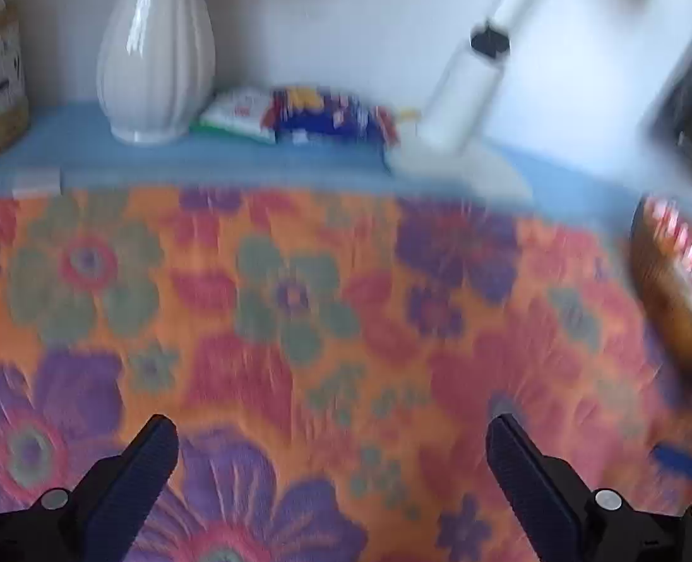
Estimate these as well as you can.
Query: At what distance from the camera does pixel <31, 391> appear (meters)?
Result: Estimated at 0.12m.
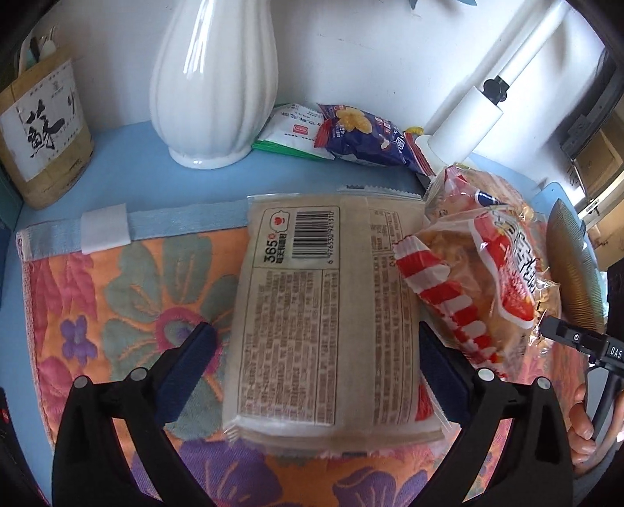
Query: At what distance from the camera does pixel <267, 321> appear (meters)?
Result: Estimated at 0.10m.
